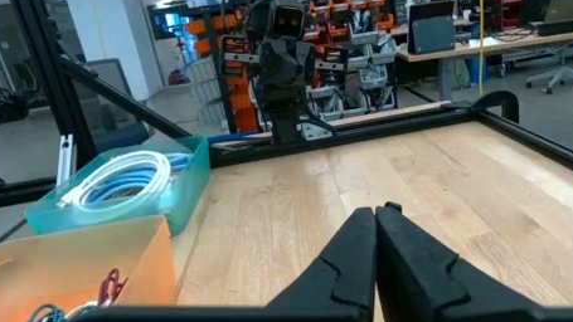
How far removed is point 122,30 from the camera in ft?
16.402

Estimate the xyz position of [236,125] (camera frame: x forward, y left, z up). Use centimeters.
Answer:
(297.4, 35.0, 25.9)

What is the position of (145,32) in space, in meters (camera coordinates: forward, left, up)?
(5.039, 1.671, 1.551)

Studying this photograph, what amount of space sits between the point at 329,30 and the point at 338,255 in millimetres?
2449

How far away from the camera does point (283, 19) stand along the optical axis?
58.4 cm

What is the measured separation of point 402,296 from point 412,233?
0.015m

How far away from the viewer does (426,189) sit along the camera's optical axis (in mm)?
525

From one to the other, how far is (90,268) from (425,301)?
18.94 inches

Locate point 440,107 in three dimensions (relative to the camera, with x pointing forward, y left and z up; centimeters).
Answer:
(80.9, -31.9, 11.1)

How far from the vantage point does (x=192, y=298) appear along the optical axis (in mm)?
411

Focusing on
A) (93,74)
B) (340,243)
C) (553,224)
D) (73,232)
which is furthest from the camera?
(93,74)

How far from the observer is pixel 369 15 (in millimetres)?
2317

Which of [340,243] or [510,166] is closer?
[340,243]

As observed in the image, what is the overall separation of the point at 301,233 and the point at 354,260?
0.420 metres

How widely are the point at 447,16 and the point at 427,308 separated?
8.147 feet

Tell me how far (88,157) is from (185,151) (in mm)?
186

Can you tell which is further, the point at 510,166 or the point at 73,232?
the point at 510,166

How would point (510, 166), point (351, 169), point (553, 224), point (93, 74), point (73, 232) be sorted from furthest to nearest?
1. point (93, 74)
2. point (351, 169)
3. point (510, 166)
4. point (73, 232)
5. point (553, 224)

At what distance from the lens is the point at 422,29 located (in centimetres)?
223.8

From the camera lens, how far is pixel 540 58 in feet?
15.425

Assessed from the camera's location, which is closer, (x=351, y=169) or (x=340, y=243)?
(x=340, y=243)

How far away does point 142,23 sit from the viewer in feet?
16.415

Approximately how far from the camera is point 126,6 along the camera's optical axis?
492.3 centimetres
